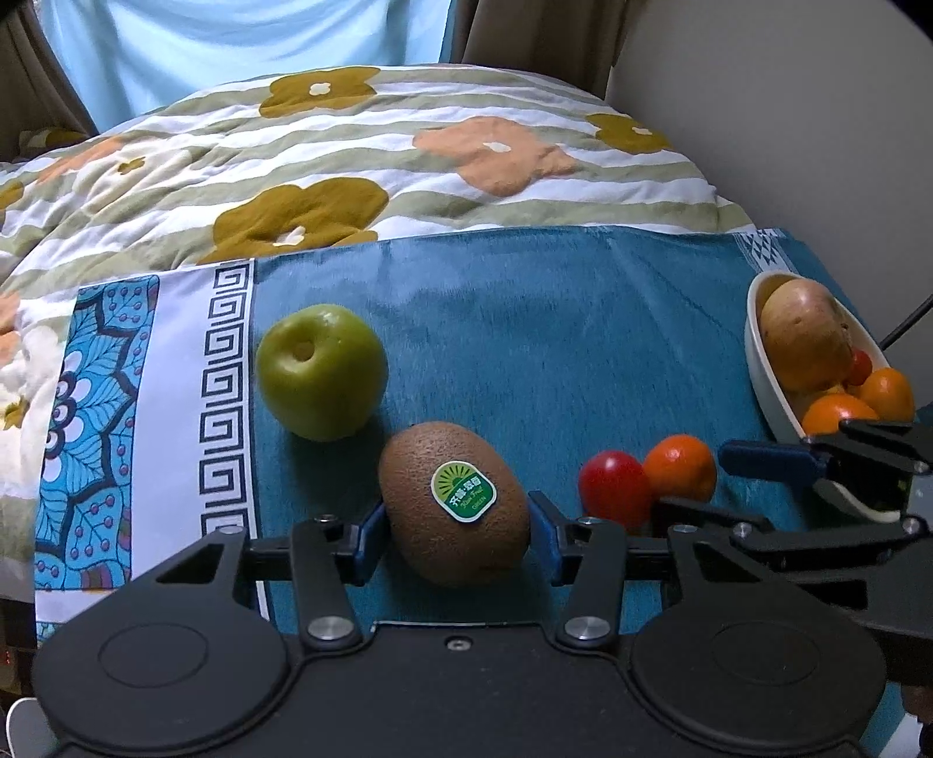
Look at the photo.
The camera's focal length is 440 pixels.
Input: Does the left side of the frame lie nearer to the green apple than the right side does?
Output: Yes
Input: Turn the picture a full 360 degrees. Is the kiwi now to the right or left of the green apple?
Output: Right
